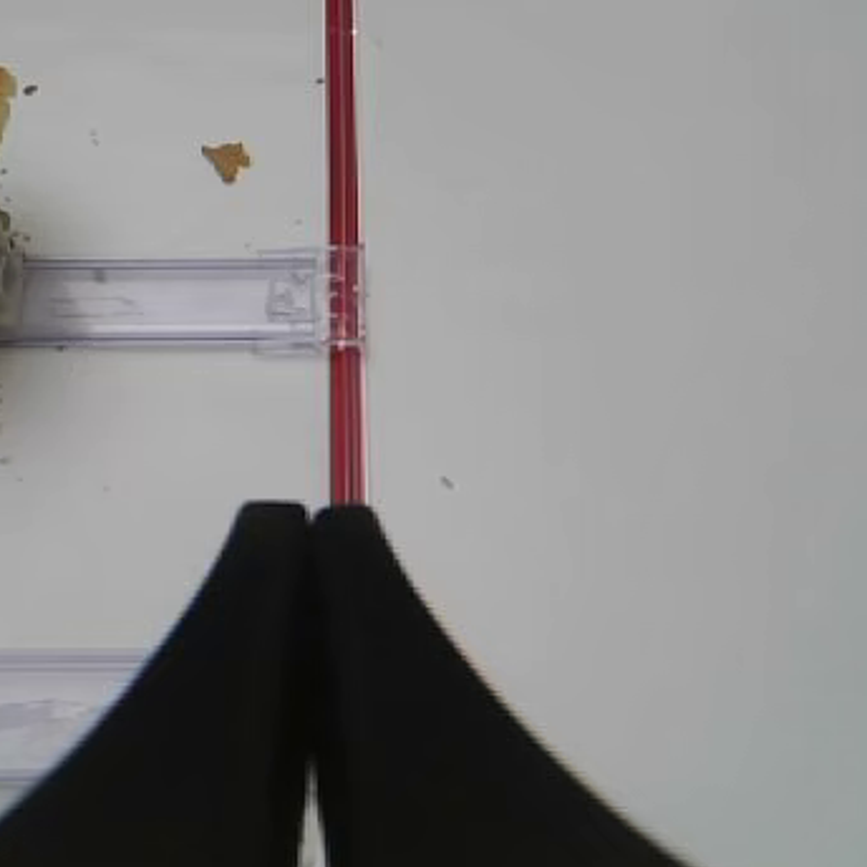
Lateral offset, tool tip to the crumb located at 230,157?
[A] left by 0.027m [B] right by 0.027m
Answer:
A
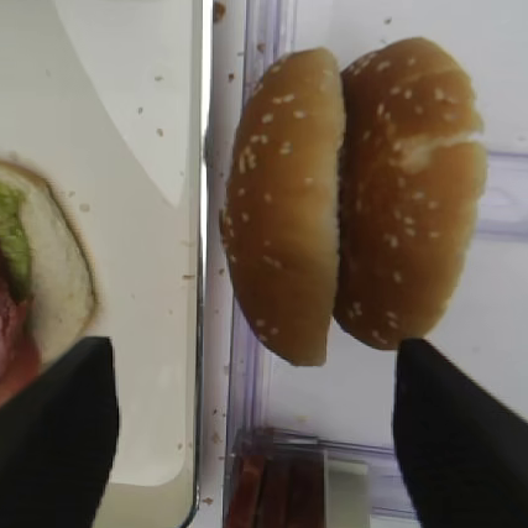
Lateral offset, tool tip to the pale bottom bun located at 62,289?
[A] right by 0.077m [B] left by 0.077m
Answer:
B
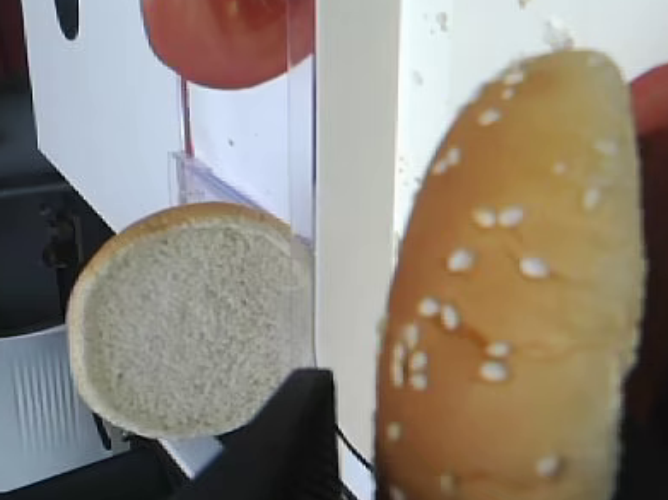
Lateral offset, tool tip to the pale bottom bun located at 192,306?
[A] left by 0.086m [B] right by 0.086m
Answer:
A
